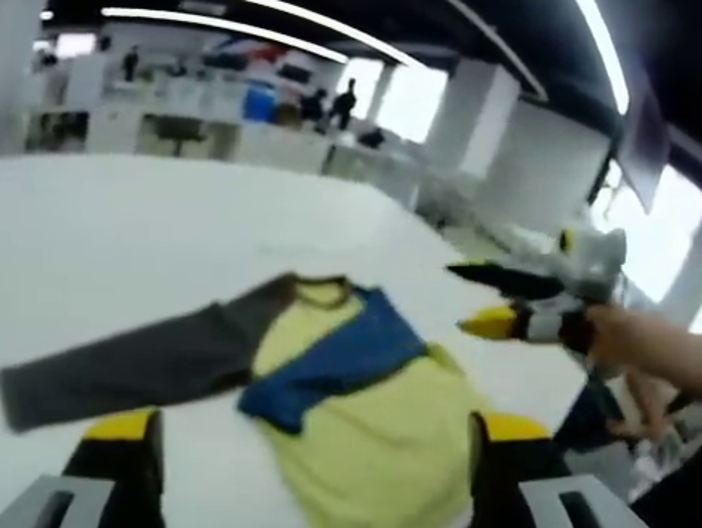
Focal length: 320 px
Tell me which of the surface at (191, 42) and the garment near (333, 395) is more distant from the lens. the surface at (191, 42)
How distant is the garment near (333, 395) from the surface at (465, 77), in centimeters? approx. 497.0 cm
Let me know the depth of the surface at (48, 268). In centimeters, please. approx. 32.4 cm
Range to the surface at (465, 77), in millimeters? approx. 3947 mm
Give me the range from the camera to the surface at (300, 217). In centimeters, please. approx. 82.9 cm
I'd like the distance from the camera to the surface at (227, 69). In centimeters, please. approx. 536.4 cm
